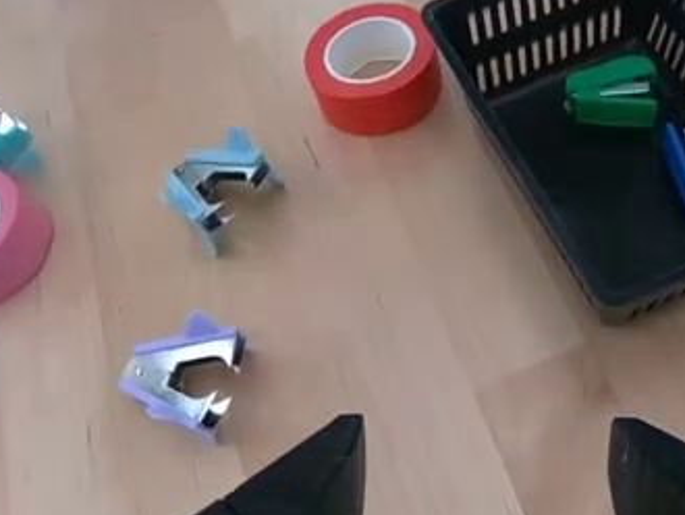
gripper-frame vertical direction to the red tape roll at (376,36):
up
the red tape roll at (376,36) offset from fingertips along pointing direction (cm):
26.0
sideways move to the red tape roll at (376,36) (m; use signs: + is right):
-0.038
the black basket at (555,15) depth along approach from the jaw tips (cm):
22.8
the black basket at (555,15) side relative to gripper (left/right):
right
